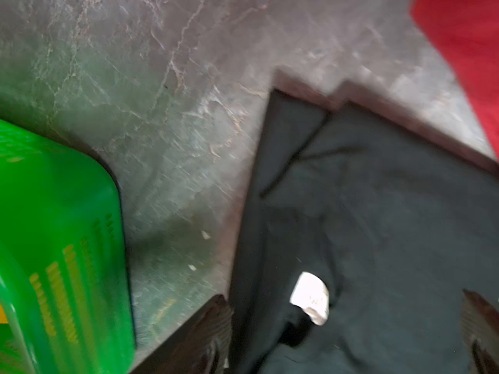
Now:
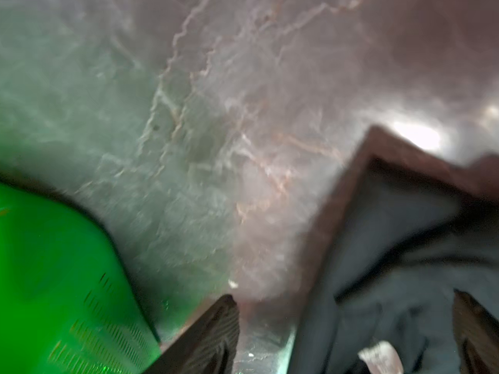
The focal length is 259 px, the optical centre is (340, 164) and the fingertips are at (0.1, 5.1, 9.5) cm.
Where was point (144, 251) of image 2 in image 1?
[141, 205]
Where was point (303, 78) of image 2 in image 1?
[245, 47]
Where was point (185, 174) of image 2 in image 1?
[179, 122]
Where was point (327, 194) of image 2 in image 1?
[262, 127]
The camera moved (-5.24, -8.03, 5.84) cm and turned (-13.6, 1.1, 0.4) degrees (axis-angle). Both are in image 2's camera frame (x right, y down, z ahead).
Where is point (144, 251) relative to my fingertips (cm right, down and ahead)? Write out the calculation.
Same point in image 1: (141, 205)
Lens distortion: small
Corrected for the turn = (141, 205) rotated by (13.6, -1.1, -0.4) degrees = (135, 145)
Shift in y = 145 - 251 = -106 px
Pixels from centre = 145 - 164 = -19 px
Depth = (focal length * move down - pixels from centre * move ahead) / shift = (259 * (-8.03) - (-19) * 5.84) / (-106) = (-2079.77 - (-110.96)) / (-106) = -1968.81 / (-106) = 18.6 cm
Right of the camera ~ -14.1 cm
Down from the camera ~ 5.8 cm
Offset = (right, down, depth) - fingertips = (-14.1, 5.8, 18.6) - (0.1, 5.1, 9.5) = (-14.2, 0.7, 9.1) cm
Would closing now pinch that exact spot? no
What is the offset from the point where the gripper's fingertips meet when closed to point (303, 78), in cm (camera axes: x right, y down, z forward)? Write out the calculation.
Same point in image 1: (245, 47)
Lens distortion: small, but non-square pixels can throw off triangulation
Estimated depth ~ 8.5 cm
Right of the camera ~ -1.2 cm
Down from the camera ~ -2.6 cm
Offset = (right, down, depth) - fingertips = (-1.2, -2.6, 8.5) - (0.1, 5.1, 9.5) = (-1.3, -7.7, -1.0) cm
Would closing now pinch that exact spot? no
